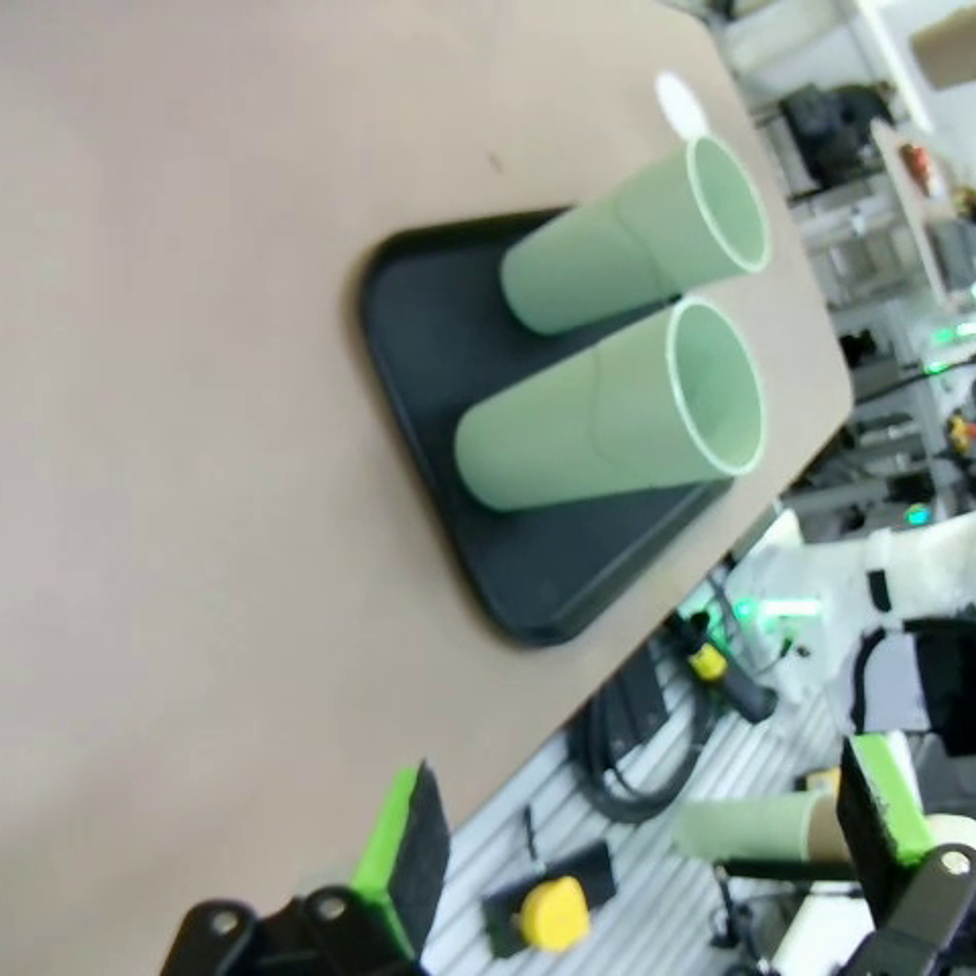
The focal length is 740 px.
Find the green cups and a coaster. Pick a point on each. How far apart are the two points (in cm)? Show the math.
Green cups: pixel (611, 407), depth ≈ 33.5 cm
Coaster: pixel (682, 90), depth ≈ 76.2 cm
Difference across the image ≈ 44.1 cm
Depth difference = 76.2 - 33.5 = 42.7 cm
Distance = √(difference across the image² + depth difference²) = √(44.1² + 42.7²) = 61.4 cm
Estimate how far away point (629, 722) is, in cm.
69.9
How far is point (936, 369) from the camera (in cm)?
203.2
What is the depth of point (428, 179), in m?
0.439
